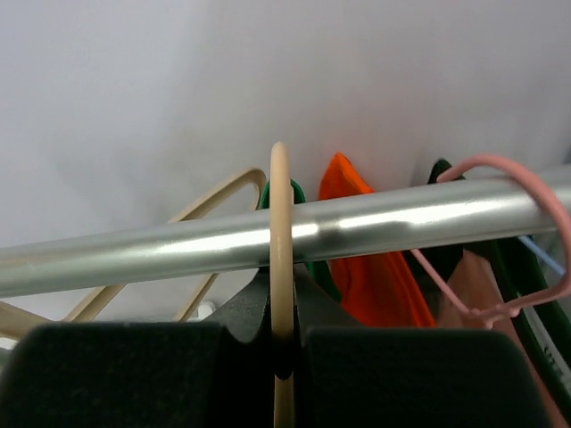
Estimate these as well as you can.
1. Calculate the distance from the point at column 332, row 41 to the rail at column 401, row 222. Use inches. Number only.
9.3
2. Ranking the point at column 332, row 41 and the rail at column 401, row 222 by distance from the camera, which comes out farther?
point at column 332, row 41
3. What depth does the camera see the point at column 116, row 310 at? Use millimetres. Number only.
701
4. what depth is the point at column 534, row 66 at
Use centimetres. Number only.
31.4
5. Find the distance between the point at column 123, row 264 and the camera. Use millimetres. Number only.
124
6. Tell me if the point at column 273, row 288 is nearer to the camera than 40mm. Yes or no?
no
